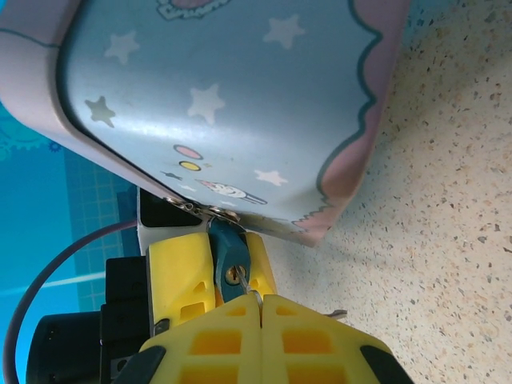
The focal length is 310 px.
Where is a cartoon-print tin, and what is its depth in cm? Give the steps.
Pixel: (244, 103)
Endpoints: (63, 46), (376, 127)
Apparent size = sqrt((376 - 63)^2 + (127 - 46)^2) = 323 px
True size ≈ 6.4 cm
Distance from the camera = focal length * true size / apparent size = 310 * 6.4 / 323 = 6.1 cm
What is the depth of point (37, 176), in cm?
74.8
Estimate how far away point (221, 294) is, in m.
0.118
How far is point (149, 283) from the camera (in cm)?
13.3
